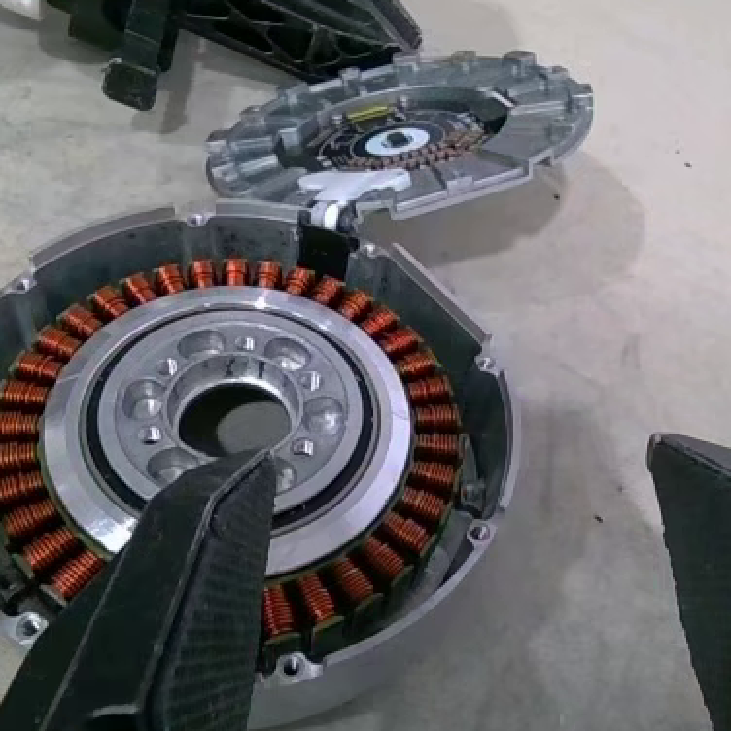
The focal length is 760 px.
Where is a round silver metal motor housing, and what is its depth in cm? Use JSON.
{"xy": [121, 397], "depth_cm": 11.9}
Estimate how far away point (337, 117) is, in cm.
18.5
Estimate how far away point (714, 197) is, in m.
0.205
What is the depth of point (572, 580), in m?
0.131
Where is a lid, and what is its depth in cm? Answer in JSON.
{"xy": [407, 139], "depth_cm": 17.4}
